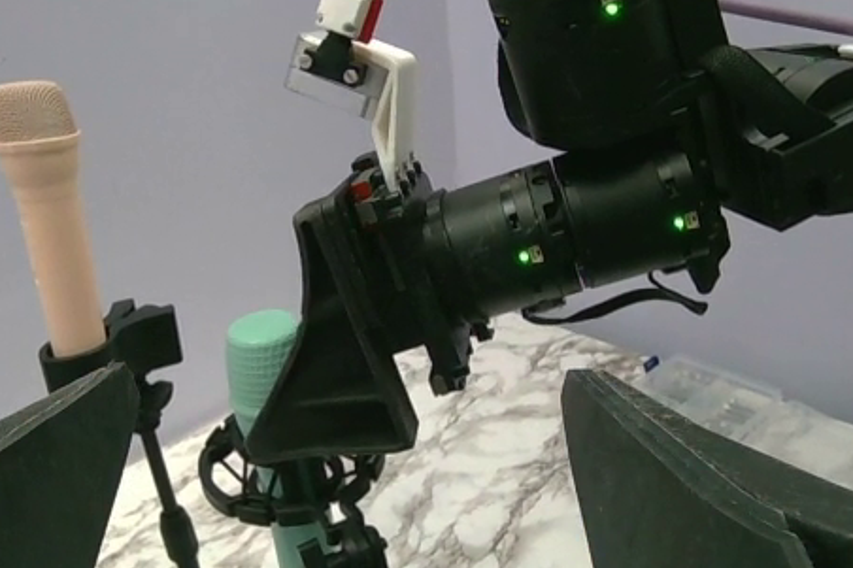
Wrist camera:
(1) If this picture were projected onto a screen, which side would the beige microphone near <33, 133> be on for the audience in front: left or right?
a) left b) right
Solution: a)
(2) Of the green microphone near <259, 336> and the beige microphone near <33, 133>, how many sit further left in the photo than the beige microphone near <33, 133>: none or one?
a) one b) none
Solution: b)
